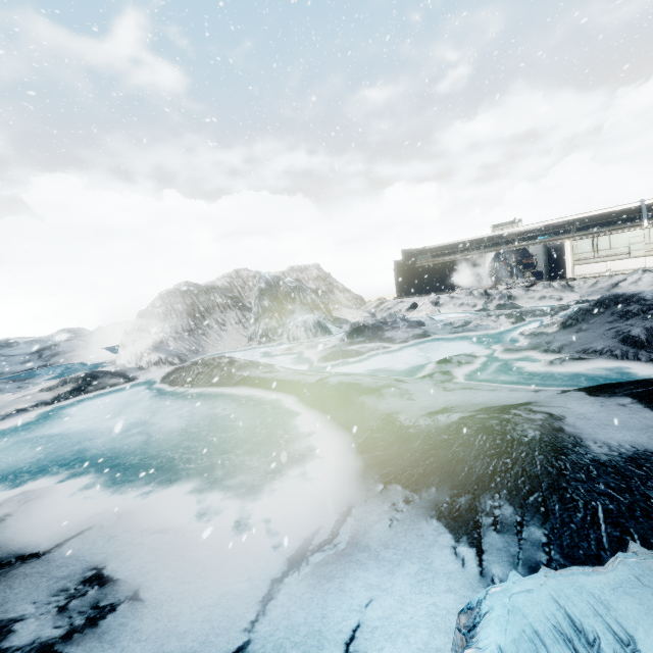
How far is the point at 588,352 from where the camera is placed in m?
9.42

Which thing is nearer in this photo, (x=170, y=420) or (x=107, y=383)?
(x=170, y=420)

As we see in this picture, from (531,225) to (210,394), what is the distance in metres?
28.2

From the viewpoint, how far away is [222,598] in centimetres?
353

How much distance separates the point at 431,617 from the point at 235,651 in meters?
1.76

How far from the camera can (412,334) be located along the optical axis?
15.9 meters

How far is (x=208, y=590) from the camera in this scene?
368 cm

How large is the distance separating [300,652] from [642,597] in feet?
8.44

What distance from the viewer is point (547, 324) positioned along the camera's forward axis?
1254 cm

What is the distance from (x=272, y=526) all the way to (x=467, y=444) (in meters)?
3.01

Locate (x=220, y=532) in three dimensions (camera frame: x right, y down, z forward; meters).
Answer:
(-1.50, 2.92, 4.64)

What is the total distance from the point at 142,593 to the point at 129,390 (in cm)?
1316

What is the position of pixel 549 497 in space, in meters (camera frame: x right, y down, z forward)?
(2.49, 1.91, 3.65)

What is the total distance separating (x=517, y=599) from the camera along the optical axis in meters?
2.17

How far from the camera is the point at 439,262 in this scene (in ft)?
96.8

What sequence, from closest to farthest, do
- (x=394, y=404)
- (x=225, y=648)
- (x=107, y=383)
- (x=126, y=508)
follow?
(x=225, y=648)
(x=126, y=508)
(x=394, y=404)
(x=107, y=383)

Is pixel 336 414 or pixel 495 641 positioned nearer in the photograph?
pixel 495 641

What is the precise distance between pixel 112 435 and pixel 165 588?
750 centimetres

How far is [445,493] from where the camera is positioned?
419 cm

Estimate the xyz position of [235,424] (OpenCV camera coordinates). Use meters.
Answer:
(-2.53, 2.72, 9.03)

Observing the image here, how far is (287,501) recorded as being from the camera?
5.18 m

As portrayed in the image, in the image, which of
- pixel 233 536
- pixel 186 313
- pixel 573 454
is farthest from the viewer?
pixel 186 313

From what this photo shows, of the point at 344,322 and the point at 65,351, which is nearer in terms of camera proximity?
the point at 344,322
